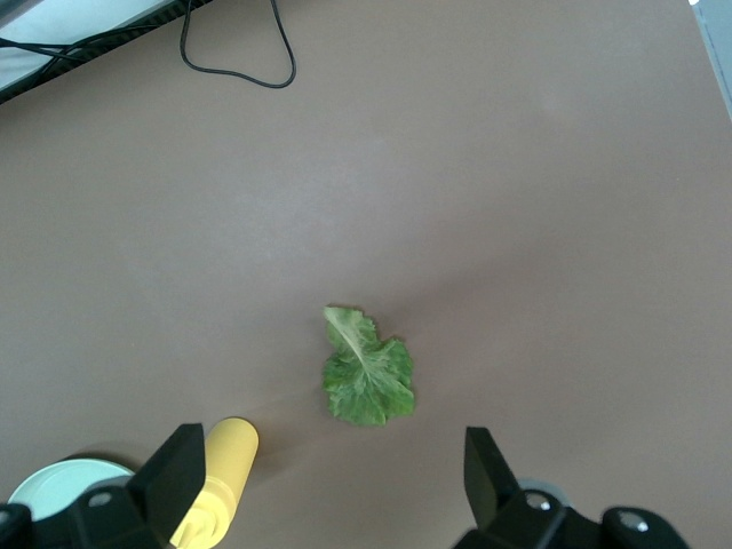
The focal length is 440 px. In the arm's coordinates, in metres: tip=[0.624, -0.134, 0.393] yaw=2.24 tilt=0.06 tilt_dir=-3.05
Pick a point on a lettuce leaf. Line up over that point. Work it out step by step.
Lettuce leaf: pixel (367, 374)
Where the gripper would land: (347, 302)
Error right in the image ~ 0.025 m
Error up in the image ~ -0.087 m
Image right, in the arm's axes = (cos(yaw), sin(yaw)) = (cos(2.24), sin(2.24)) = (-0.620, 0.784)
Image up, in the arm's axes = (-sin(yaw), cos(yaw)) = (-0.784, -0.620)
Move = error right * image right + error up * image up = 0.025 * (-0.620, 0.784) + (-0.087) * (-0.784, -0.620) = (0.053, 0.074) m
Target = tip + move = (0.624, -0.134) + (0.053, 0.074) = (0.677, -0.060) m
Length of the move = sqrt(0.053**2 + 0.074**2) = 0.091 m
Lined up before the move (within 0.02 m)? 0.091 >= 0.02, so no
